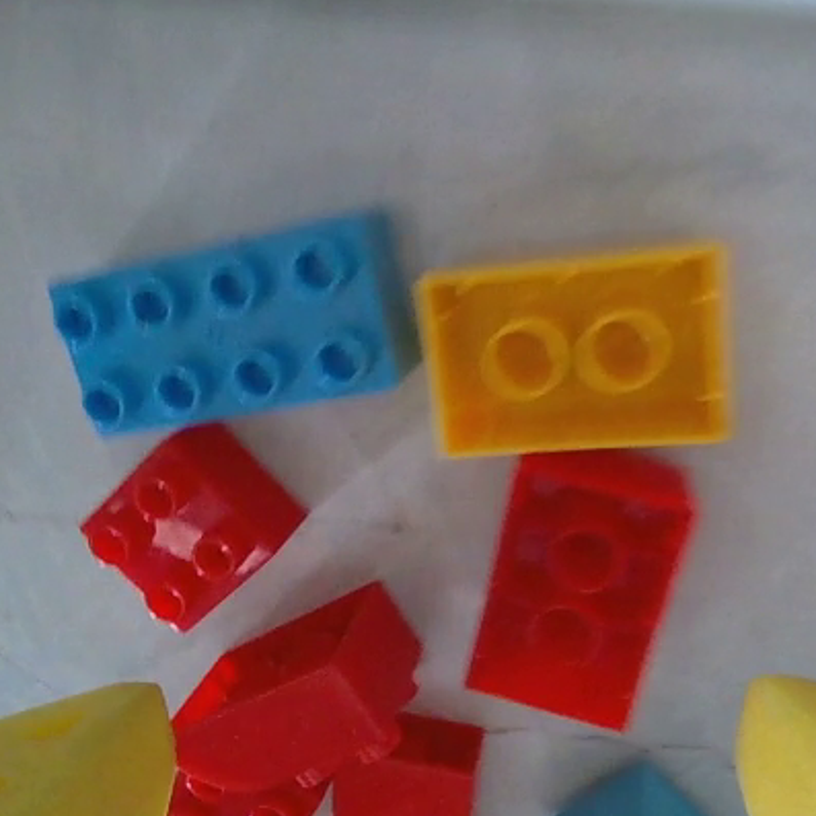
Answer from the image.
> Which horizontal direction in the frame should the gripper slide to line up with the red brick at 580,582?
Right.
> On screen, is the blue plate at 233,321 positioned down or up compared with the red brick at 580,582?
Up.
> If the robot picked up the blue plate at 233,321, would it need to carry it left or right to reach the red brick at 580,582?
Right.
